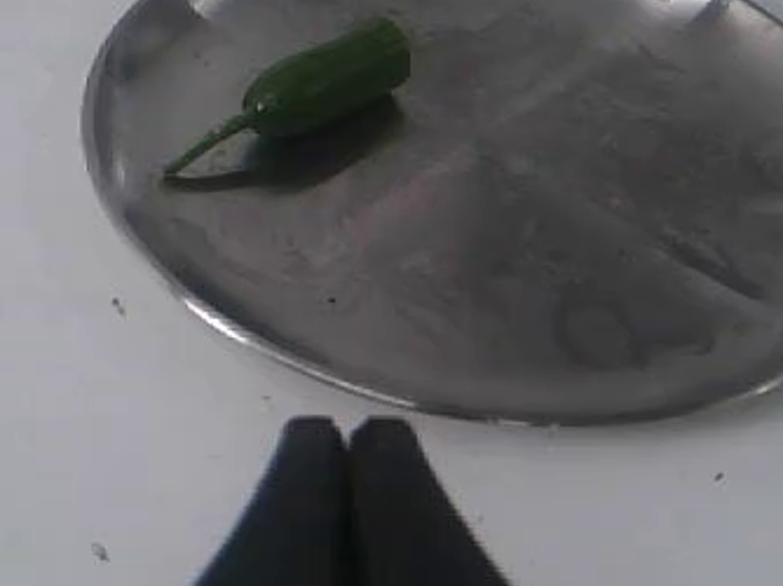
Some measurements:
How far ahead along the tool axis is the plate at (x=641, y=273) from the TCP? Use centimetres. 20.4 cm
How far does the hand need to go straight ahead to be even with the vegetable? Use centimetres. 25.5 cm
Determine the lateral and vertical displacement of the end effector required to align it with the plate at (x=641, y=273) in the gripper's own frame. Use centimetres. 8.8 cm to the right; 6.7 cm down
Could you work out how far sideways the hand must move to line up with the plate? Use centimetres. 8.8 cm to the right
